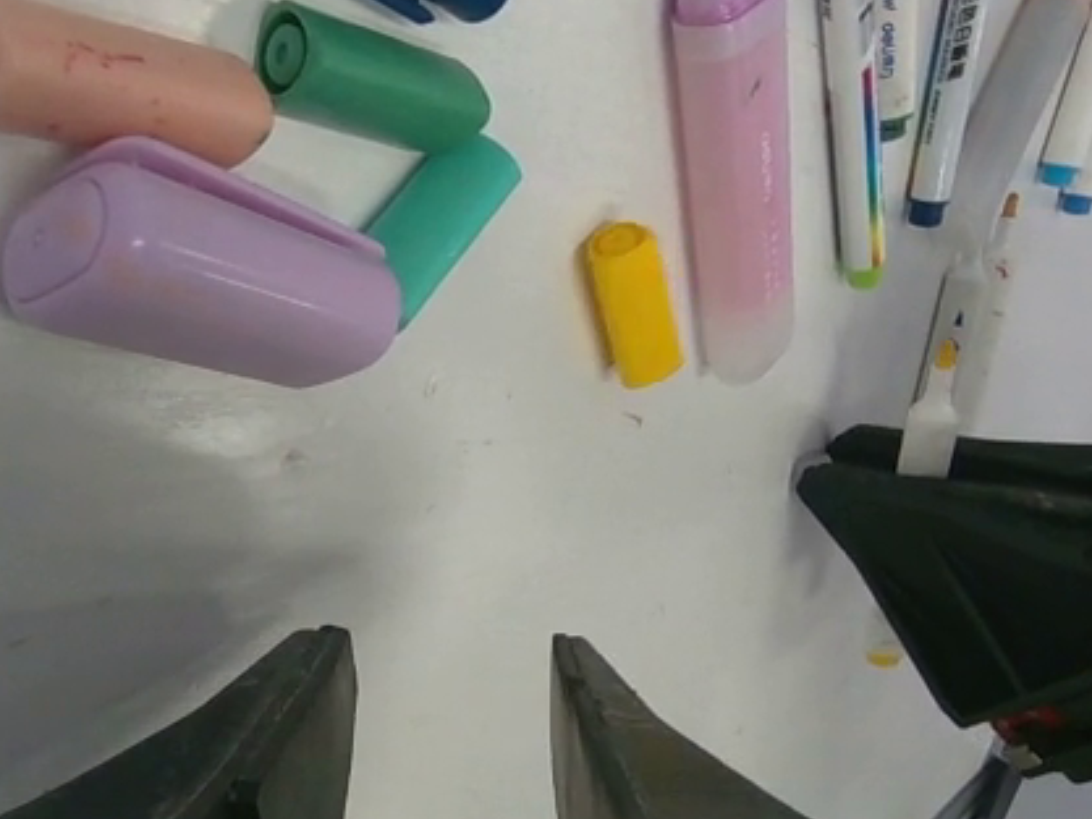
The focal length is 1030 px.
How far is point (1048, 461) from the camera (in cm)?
26.4
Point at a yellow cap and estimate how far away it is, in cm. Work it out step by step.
Position in the image: (632, 302)
Edges: (616, 223), (652, 384)
Size in pixels = √((652 − 616)² + (384 − 223)²) = 165 px
True size ≈ 3.2 cm
Distance = focal length × true size / size in pixels = 1030 × 3.2 / 165 = 20.0 cm
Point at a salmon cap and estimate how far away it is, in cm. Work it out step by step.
Position in the image: (103, 77)
Edges: (97, 142), (123, 25)
Size in pixels = √((123 − 97)² + (142 − 25)²) = 120 px
True size ≈ 1.2 cm
Distance = focal length × true size / size in pixels = 1030 × 1.2 / 120 = 10.3 cm
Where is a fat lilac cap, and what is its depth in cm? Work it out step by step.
Position in the image: (195, 268)
Edges: (15, 216), (398, 305)
Size in pixels = √((398 − 15)² + (305 − 216)²) = 393 px
True size ≈ 4.2 cm
Distance = focal length × true size / size in pixels = 1030 × 4.2 / 393 = 11.0 cm
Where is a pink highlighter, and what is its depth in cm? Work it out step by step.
Position in the image: (731, 137)
Edges: (677, 142), (789, 139)
Size in pixels = √((789 − 677)² + (142 − 139)²) = 112 px
True size ≈ 2.2 cm
Distance = focal length × true size / size in pixels = 1030 × 2.2 / 112 = 20.2 cm
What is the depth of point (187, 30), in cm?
11.4
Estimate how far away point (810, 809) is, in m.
0.434
